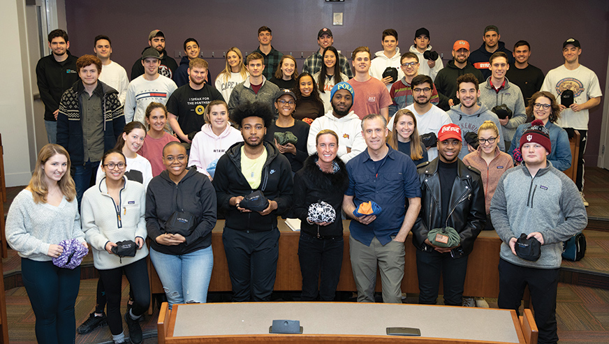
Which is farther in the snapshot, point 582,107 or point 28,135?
point 28,135

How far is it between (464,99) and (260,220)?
88.8 inches

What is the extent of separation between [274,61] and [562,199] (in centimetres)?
400

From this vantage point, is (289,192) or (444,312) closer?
(444,312)

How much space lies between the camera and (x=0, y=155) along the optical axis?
188 inches

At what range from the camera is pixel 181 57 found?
8.14 metres

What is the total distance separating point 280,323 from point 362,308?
17.8 inches

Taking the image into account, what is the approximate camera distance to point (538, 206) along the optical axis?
3.02 meters

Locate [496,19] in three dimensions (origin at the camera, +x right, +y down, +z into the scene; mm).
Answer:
(3142, -2486, 7941)

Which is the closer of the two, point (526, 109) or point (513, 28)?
point (526, 109)

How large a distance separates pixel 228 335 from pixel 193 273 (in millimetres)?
1102

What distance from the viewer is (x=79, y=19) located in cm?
789

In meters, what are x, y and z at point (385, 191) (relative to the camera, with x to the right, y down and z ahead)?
(0.54, 0.13, 3.24)

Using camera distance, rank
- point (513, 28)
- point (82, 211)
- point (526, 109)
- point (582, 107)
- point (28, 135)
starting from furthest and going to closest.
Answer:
point (513, 28) → point (28, 135) → point (582, 107) → point (526, 109) → point (82, 211)

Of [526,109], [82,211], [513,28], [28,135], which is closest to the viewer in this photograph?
[82,211]

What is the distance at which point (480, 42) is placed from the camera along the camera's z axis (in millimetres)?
8055

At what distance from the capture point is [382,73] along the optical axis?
227 inches

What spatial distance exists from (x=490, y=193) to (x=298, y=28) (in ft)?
17.5

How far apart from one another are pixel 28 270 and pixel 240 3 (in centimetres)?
618

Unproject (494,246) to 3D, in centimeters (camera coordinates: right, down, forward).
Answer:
(139, 55, 357)

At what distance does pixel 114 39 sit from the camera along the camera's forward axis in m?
8.02

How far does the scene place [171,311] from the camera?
7.92 ft

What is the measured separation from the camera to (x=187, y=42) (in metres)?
6.09
